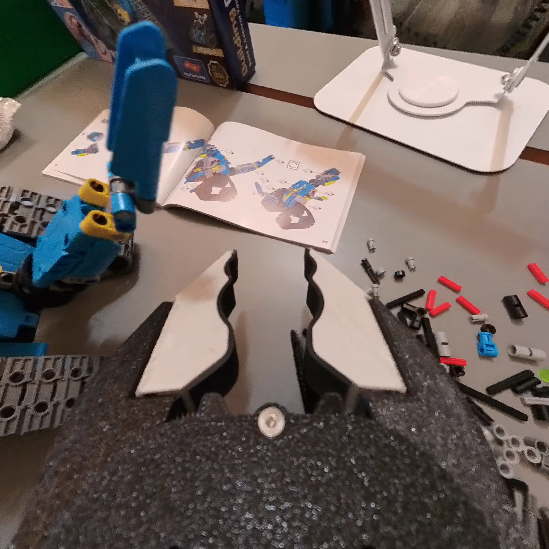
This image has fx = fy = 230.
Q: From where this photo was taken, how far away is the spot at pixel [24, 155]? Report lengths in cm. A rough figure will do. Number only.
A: 31
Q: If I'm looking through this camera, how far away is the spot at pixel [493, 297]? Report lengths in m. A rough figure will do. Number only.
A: 0.17
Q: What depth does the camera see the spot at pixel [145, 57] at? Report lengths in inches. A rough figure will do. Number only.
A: 2
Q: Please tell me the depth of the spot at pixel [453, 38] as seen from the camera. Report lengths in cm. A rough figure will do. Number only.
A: 150
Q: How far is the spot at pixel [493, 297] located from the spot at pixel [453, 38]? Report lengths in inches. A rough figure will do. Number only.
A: 90
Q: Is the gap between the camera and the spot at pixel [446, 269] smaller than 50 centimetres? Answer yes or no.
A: yes
